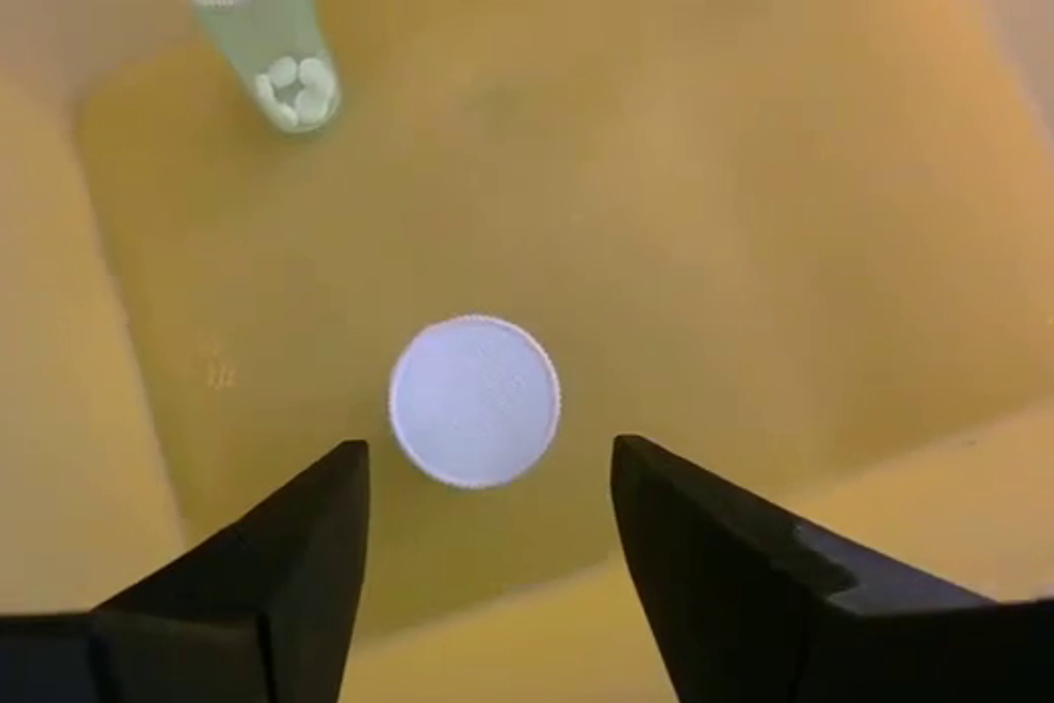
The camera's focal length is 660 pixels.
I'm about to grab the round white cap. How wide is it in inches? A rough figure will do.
~1 inch.
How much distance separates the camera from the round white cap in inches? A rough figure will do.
~4 inches.
